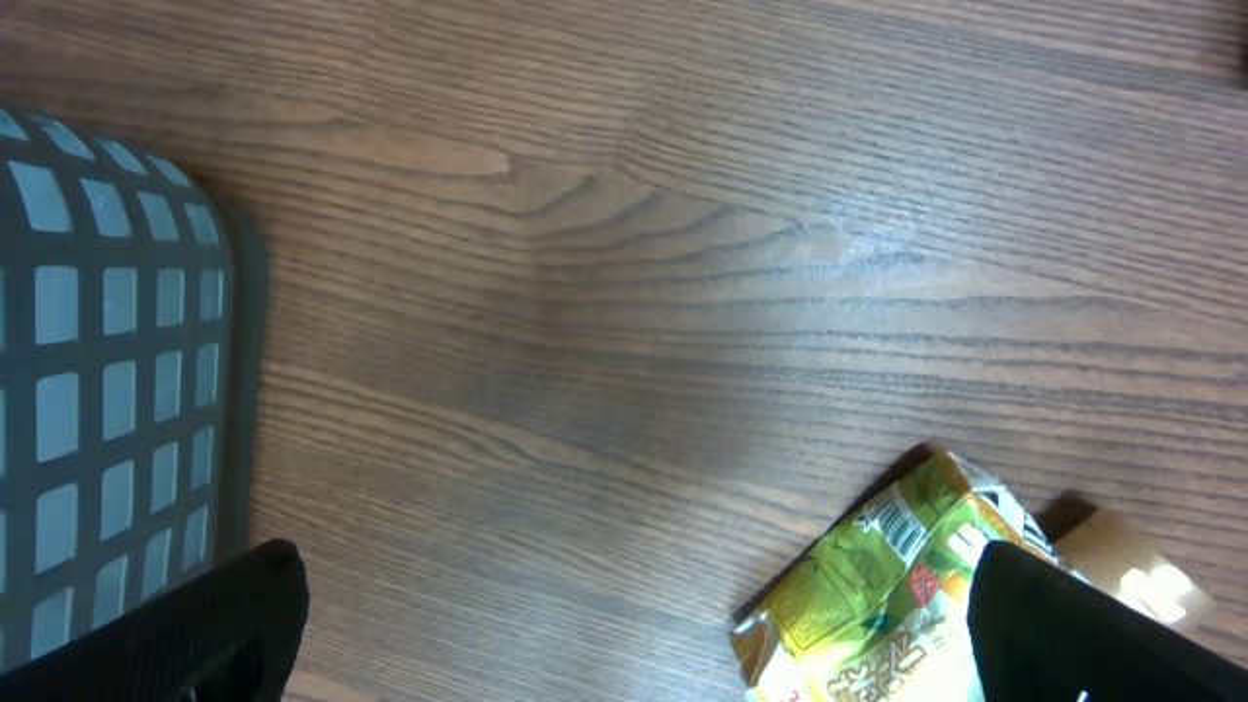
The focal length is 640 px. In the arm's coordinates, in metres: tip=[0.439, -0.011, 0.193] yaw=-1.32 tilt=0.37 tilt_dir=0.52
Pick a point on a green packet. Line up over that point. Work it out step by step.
Green packet: at (851, 636)
Where the gripper would land: (667, 381)
Offset right in the image ~ 0.078 m
Offset up in the image ~ -0.097 m
Image right, in the arm's axes = (cos(yaw), sin(yaw)) = (cos(-1.32), sin(-1.32)) = (0.248, -0.969)
Image up, in the arm's axes = (-sin(yaw), cos(yaw)) = (0.969, 0.248)
Move = offset right * image right + offset up * image up = 0.078 * (0.248, -0.969) + (-0.097) * (0.969, 0.248) = (-0.075, -0.100) m
New position = tip + move = (0.439, -0.011) + (-0.075, -0.100) = (0.364, -0.111) m
Distance to move = sqrt((-0.075)**2 + (-0.100)**2) = 0.125 m
Lined up to begin with (within 0.02 m)? 0.125 >= 0.02, so no
